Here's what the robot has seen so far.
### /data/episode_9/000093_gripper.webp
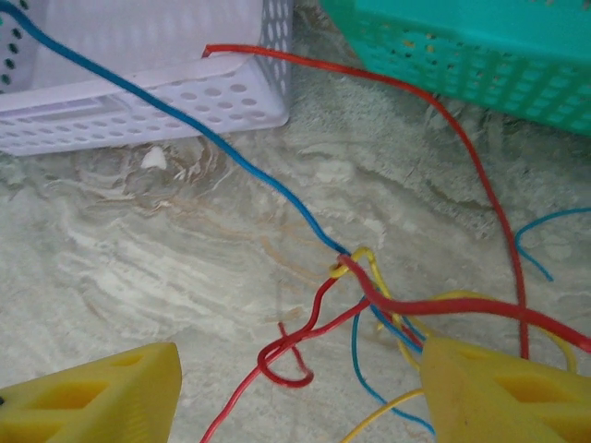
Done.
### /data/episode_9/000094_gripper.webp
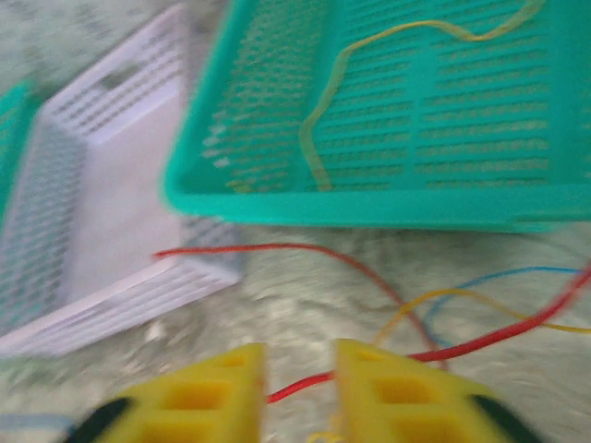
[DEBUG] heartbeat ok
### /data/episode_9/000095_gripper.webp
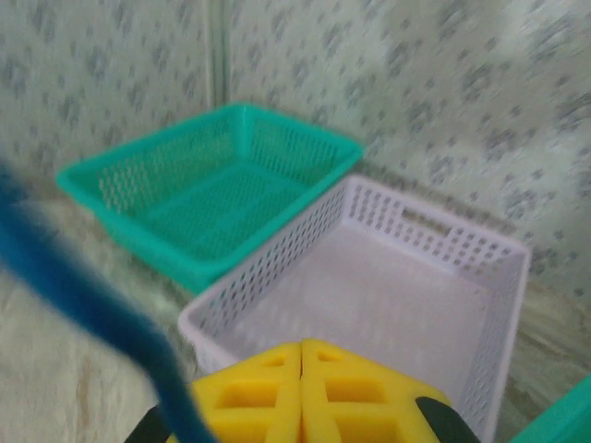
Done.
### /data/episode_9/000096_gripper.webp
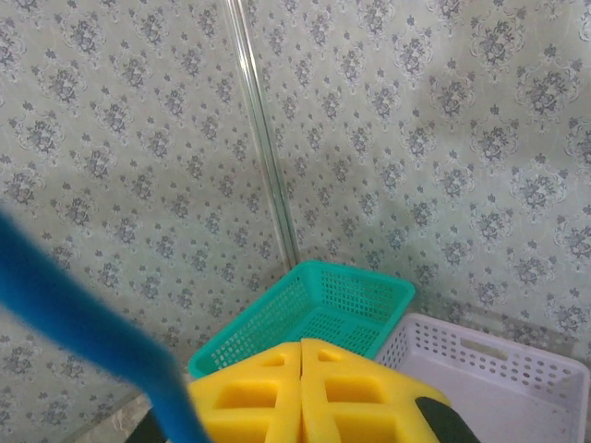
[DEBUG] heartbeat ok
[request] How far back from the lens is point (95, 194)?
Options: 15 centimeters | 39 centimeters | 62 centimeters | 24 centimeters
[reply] 62 centimeters
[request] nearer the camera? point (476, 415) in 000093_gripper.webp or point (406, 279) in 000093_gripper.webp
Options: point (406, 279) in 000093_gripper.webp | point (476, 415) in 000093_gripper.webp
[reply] point (476, 415) in 000093_gripper.webp
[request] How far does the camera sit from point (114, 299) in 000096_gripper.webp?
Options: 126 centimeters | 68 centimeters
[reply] 68 centimeters
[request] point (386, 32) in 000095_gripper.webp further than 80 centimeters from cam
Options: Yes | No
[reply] No
